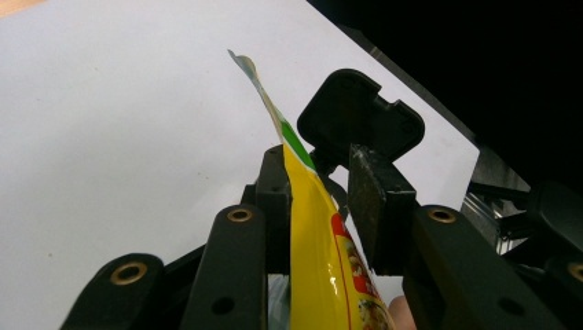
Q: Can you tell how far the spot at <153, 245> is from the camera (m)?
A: It's about 0.248 m away.
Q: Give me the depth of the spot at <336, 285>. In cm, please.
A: 8.1 cm from the camera.
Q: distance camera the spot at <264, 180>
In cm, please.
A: About 8.7 cm from the camera.
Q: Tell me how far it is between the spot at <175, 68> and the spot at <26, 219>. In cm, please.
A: Close to 19.1 cm.
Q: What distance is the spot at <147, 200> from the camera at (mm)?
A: Depth: 260 mm.
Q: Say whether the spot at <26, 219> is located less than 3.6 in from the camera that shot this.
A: no
